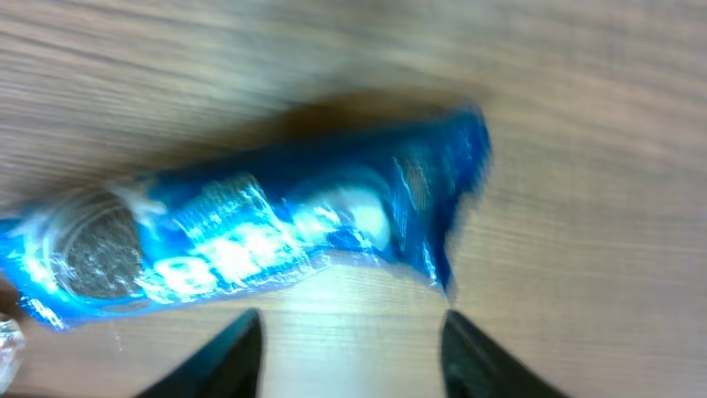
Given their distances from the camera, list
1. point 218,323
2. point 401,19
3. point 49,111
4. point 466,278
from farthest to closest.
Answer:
point 218,323 → point 466,278 → point 49,111 → point 401,19

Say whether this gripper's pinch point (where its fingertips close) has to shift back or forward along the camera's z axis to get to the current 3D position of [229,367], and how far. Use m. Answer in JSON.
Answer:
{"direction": "back", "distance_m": 0.024}

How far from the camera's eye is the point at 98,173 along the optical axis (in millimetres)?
140

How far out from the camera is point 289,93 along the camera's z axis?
0.116 m

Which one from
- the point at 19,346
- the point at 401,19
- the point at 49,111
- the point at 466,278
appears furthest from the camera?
the point at 19,346

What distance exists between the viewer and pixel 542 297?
0.177 metres

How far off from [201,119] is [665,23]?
0.142 metres

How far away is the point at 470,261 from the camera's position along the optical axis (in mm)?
163

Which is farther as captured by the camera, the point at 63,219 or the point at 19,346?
the point at 19,346

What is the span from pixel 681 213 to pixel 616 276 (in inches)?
1.56

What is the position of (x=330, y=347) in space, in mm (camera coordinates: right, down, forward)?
(-12, 92, 218)

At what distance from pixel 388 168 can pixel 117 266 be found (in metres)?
0.098

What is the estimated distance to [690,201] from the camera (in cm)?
13.5

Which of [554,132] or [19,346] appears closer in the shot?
[554,132]

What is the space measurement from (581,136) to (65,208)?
0.596 ft

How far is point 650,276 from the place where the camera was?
163 mm

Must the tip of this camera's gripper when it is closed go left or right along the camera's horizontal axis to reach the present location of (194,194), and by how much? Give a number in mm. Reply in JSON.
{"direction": "left", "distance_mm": 50}

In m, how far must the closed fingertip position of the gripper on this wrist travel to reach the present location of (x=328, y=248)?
0.024

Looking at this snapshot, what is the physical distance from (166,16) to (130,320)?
18.3 cm

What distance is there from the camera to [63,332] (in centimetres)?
22.5

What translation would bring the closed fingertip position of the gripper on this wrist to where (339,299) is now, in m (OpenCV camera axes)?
(-0.005, 0.018, 0.091)

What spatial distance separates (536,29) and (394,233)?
7.0 centimetres

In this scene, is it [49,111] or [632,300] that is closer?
[49,111]

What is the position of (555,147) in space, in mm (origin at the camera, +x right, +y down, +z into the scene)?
(71, -17, 124)

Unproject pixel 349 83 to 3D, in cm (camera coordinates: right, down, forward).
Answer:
(0.0, -3.6, 11.3)

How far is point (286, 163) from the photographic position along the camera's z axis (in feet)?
0.365

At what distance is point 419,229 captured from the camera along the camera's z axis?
103 mm
